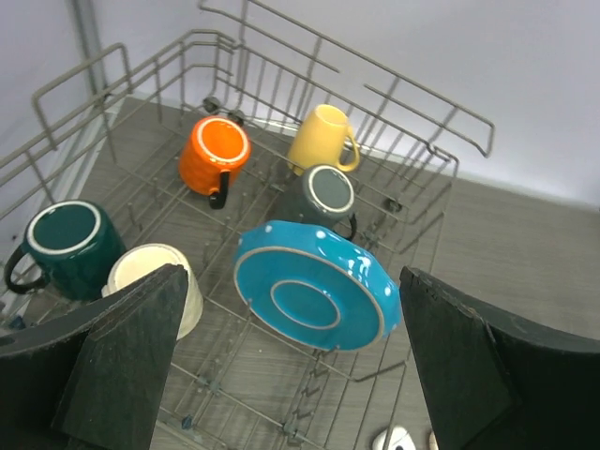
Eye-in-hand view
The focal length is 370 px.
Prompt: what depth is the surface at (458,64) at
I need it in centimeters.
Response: 60.9

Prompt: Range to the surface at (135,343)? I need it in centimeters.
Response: 10.2

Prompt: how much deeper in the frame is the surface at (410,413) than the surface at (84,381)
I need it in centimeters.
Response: 42.6

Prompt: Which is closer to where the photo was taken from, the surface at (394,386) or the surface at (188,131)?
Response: surface at (394,386)

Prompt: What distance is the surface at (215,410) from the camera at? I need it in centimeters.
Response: 43.9

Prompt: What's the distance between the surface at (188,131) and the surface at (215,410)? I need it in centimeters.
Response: 44.8

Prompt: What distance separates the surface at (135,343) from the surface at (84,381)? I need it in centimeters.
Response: 2.4

